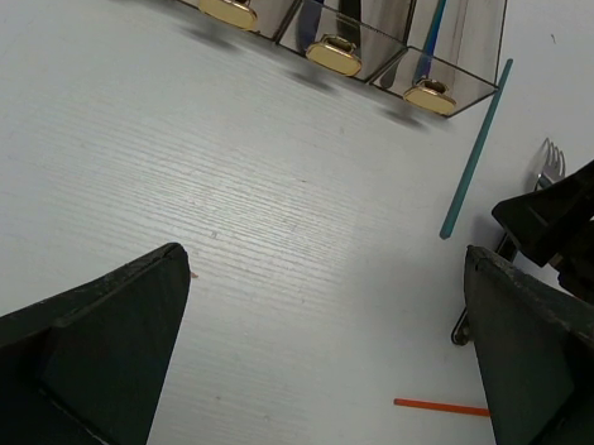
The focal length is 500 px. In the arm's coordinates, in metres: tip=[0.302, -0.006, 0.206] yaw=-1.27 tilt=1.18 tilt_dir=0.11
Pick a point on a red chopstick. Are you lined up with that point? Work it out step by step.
Red chopstick: at (440, 406)
Going straight down, the gripper lands at: (212, 294)
Offset right in the image: about 0.172 m
Offset up in the image: about -0.079 m
Image right, in the arm's axes = (cos(yaw), sin(yaw)) = (cos(-1.27), sin(-1.27)) = (0.296, -0.955)
Image up, in the arm's axes = (-sin(yaw), cos(yaw)) = (0.955, 0.296)
Move = offset right * image right + offset up * image up = 0.172 * (0.296, -0.955) + (-0.079) * (0.955, 0.296) = (-0.025, -0.188) m
Target = tip + move = (0.302, -0.006) + (-0.025, -0.188) = (0.277, -0.194) m
Distance to move = sqrt((-0.025)^2 + (-0.188)^2) = 0.190 m
Lined up (within 0.02 m)? 0.190 >= 0.02, so no
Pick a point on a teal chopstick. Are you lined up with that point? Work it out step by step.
Teal chopstick: at (477, 152)
Going straight down, the gripper lands at: (212, 294)
Offset right in the image: about 0.212 m
Offset up in the image: about 0.125 m
Image right, in the arm's axes = (cos(yaw), sin(yaw)) = (cos(-1.27), sin(-1.27)) = (0.296, -0.955)
Image up, in the arm's axes = (-sin(yaw), cos(yaw)) = (0.955, 0.296)
Move = offset right * image right + offset up * image up = 0.212 * (0.296, -0.955) + 0.125 * (0.955, 0.296) = (0.182, -0.165) m
Target = tip + move = (0.302, -0.006) + (0.182, -0.165) = (0.484, -0.171) m
Distance to move = sqrt(0.182^2 + (-0.165)^2) = 0.246 m
Lined up (within 0.02 m)? 0.246 >= 0.02, so no
